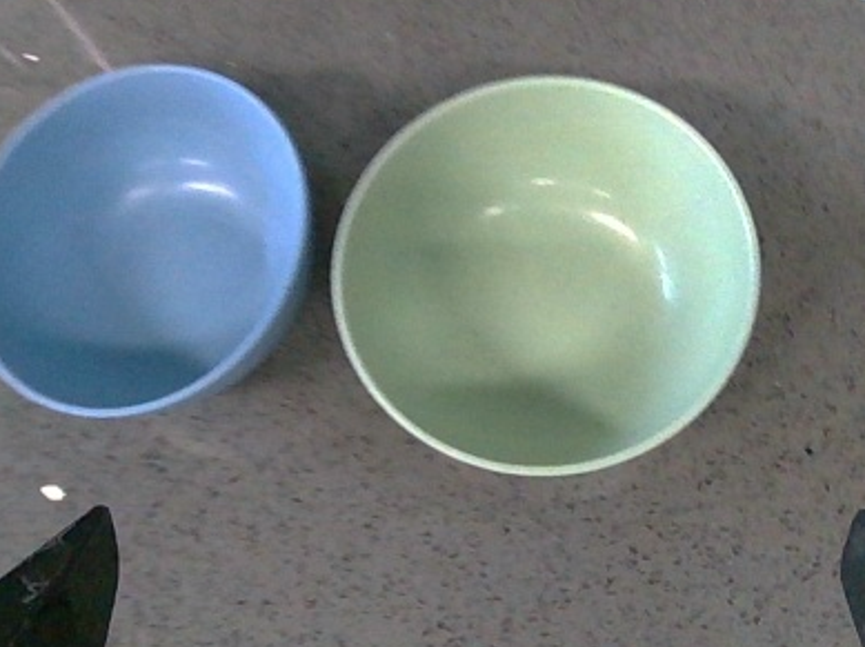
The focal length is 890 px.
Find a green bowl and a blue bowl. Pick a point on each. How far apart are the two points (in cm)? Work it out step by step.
Green bowl: at (545, 272), depth ≈ 32.8 cm
Blue bowl: at (132, 236), depth ≈ 36.0 cm
Difference across the image ≈ 16.3 cm
Depth difference = 36.0 − 32.8 = 3.2 cm
Distance = √(difference across the image² + depth difference²) = √(16.3² + 3.2²) = 16.6 cm
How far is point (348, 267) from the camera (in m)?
0.29
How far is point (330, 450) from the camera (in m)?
0.34
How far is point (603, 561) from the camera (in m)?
0.31
